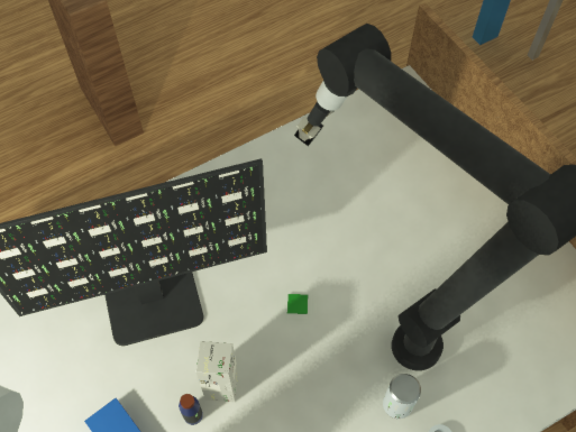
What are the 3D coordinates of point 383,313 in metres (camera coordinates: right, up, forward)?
(0.227, -0.233, 1.710)

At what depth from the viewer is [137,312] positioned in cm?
169.8

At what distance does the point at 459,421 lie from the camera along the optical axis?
1576 mm

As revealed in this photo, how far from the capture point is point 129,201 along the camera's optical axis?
52.34 inches

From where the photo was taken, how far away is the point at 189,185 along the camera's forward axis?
134.4 cm

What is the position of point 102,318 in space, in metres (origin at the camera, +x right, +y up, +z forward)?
(-0.446, -0.245, 1.701)

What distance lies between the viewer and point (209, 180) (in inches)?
53.09

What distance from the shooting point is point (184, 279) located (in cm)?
174.4

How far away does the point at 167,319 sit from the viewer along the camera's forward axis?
5.543 feet

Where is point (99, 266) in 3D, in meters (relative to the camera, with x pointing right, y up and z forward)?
(-0.396, -0.106, 1.488)

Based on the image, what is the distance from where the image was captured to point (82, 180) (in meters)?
2.727

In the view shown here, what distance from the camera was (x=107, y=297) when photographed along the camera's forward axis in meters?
1.718
